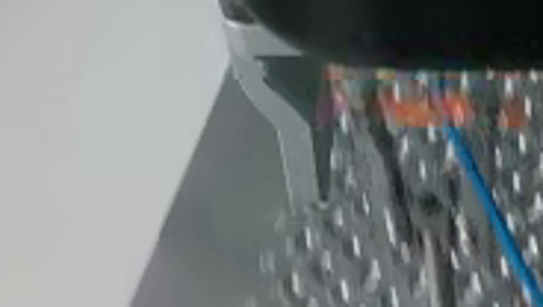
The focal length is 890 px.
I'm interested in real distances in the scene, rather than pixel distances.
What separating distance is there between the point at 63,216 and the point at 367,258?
14.6 cm

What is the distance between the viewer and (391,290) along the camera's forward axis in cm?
35.5

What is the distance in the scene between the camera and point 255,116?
1.388 feet

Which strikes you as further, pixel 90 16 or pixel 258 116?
pixel 90 16

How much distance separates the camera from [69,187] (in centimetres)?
43.9

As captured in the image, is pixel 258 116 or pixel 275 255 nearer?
pixel 275 255

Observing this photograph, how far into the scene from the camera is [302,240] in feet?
1.244

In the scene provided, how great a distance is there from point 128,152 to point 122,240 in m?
0.051

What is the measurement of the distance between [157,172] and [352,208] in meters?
0.099

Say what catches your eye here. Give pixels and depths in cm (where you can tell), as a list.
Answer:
- cable [520,267]
- post [447,281]: 26.2 cm

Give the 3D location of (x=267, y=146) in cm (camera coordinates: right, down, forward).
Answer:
(-0.2, -0.3, 41.2)

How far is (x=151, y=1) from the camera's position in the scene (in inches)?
19.91

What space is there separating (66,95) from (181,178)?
0.092 metres

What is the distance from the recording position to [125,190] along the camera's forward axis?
0.430 meters

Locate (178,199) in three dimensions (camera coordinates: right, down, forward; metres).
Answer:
(-0.040, 0.020, 0.409)

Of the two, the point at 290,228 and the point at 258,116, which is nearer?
the point at 290,228

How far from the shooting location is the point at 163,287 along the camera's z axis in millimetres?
382

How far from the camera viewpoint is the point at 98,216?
424mm
